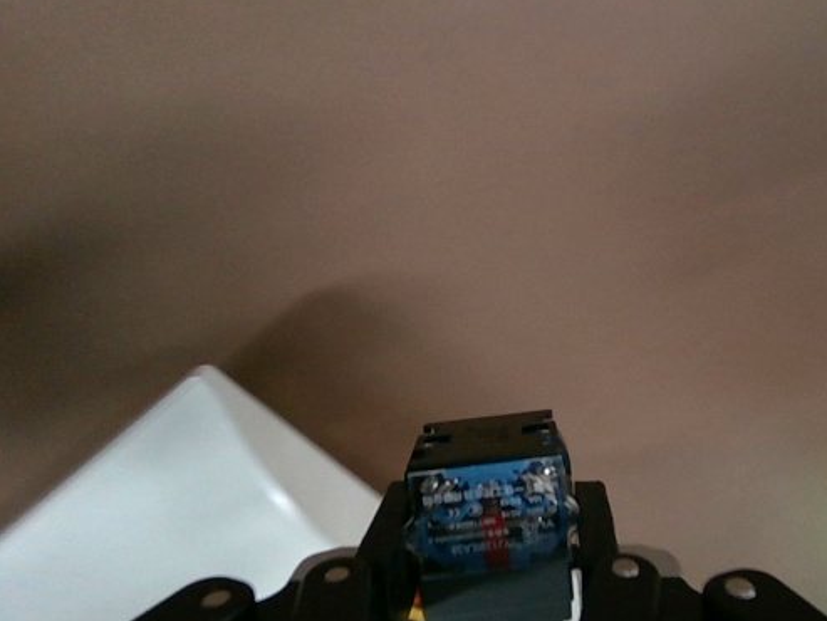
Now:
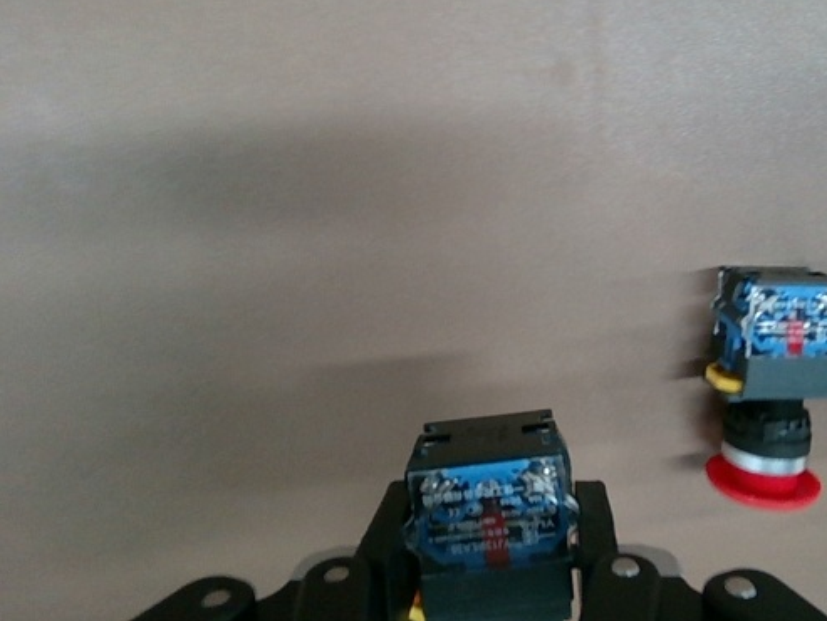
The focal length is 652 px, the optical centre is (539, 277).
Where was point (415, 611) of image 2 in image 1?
on the gripper
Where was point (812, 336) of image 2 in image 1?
out of view
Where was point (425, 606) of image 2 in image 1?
on the gripper
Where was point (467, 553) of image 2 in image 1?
moved
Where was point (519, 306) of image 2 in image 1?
out of view
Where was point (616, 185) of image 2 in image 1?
out of view
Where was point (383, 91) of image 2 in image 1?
out of view
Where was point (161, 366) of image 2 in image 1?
out of view
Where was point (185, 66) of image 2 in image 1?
out of view
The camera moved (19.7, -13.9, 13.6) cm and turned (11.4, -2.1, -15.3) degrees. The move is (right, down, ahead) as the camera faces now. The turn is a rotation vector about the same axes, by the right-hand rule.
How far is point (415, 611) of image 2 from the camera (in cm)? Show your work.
Match in image 1: it moves with the camera, so can't triangulate
Depth ~ 13.9 cm
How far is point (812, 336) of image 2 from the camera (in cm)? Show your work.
Match in image 1: out of view, so can't triangulate
Depth ~ 20.2 cm
